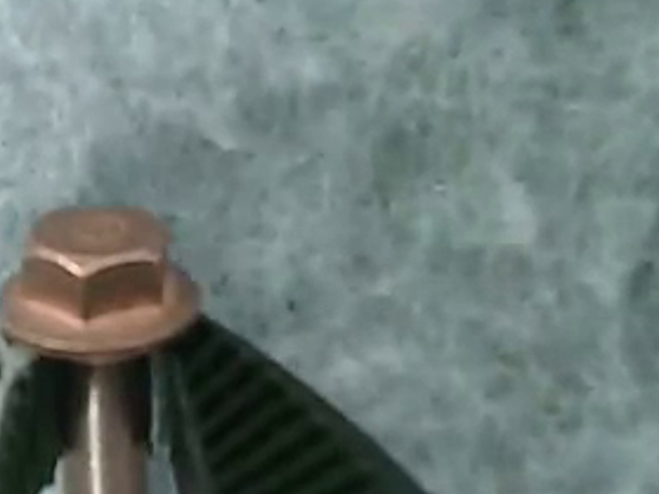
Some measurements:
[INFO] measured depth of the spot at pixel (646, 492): 13.9 cm
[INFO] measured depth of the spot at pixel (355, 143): 12.6 cm
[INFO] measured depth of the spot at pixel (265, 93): 12.4 cm
